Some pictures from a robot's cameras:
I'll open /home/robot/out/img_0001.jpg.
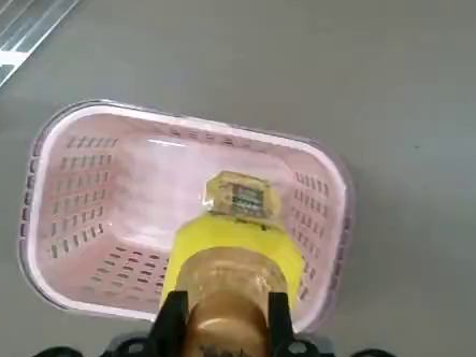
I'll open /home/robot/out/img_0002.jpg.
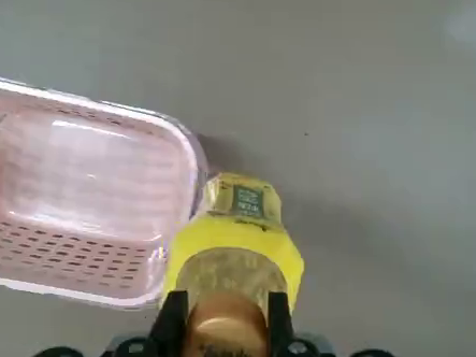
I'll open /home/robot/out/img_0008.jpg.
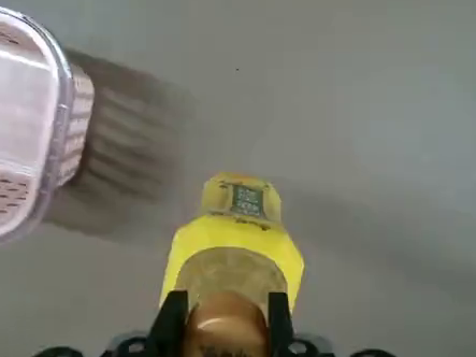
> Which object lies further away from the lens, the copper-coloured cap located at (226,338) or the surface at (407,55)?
the surface at (407,55)
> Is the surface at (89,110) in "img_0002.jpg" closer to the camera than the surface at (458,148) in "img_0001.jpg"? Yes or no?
yes
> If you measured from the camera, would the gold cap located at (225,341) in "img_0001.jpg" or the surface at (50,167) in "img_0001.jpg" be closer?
the gold cap located at (225,341) in "img_0001.jpg"
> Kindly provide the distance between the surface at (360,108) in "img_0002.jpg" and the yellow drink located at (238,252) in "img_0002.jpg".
18.7 inches
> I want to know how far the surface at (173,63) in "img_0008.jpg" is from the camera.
20.3 inches
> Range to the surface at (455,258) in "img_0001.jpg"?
22.7 inches
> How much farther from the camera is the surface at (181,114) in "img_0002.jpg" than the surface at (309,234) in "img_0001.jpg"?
4.7 inches
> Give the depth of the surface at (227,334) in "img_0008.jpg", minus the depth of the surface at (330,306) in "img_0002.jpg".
-19.0 inches
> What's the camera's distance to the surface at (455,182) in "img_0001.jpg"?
22.3 inches
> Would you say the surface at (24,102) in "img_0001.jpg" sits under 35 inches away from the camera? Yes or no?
yes
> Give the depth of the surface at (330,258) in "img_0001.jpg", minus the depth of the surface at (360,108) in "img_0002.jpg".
-8.0 inches
